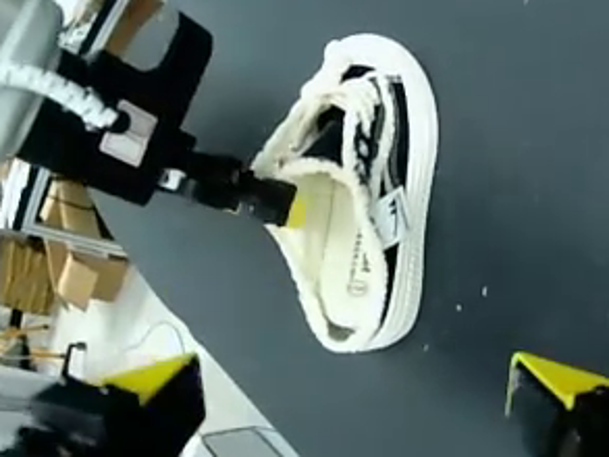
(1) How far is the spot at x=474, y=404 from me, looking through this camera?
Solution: Roughly 27.6cm from the viewpoint.
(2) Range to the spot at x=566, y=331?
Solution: I'd say 24.7cm.
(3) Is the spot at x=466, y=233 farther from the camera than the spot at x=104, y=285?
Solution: No
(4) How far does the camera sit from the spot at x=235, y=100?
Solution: About 51.9cm.
